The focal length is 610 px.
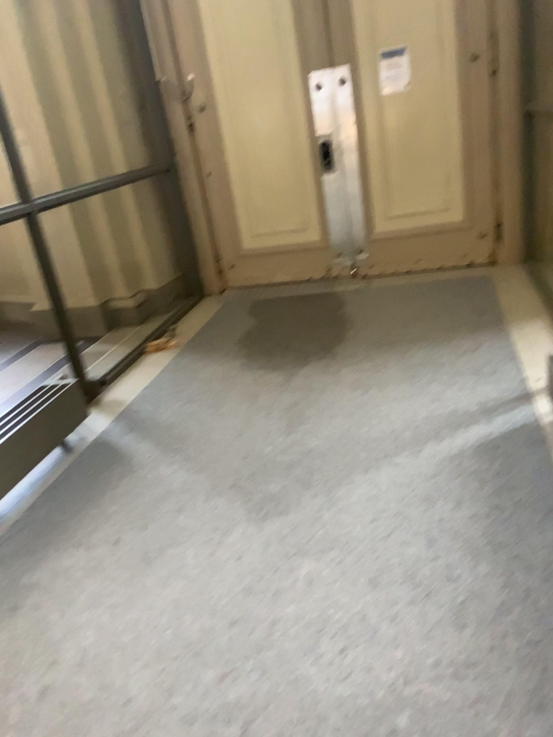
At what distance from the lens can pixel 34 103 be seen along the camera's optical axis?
420 cm

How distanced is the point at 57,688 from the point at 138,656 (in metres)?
0.23

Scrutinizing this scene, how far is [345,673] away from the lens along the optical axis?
1607 mm

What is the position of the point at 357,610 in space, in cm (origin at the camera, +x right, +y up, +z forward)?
(24, -72, 180)

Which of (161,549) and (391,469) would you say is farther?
(391,469)

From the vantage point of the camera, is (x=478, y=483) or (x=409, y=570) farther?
(x=478, y=483)

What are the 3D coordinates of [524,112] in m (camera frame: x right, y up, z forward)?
(1.77, 1.82, 4.37)

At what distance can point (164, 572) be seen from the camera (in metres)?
2.09

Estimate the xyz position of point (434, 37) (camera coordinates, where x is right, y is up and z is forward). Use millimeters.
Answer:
(1118, 2339, 4336)

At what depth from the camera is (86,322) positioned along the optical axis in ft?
16.3

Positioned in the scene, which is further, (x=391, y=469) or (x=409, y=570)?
(x=391, y=469)

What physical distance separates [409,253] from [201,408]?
2523 mm

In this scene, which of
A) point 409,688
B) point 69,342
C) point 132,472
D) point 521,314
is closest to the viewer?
point 409,688

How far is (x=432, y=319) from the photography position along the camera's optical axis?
3.98m

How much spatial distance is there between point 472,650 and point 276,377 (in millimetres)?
2082

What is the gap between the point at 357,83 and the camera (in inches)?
183

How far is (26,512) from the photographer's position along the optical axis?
260 centimetres

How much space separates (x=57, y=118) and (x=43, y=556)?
3.56 meters

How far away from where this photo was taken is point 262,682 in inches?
63.9

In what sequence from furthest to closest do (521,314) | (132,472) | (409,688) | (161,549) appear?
(521,314)
(132,472)
(161,549)
(409,688)

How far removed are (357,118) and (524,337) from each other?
2335mm

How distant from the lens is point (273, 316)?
4578 mm

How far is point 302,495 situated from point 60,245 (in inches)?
126
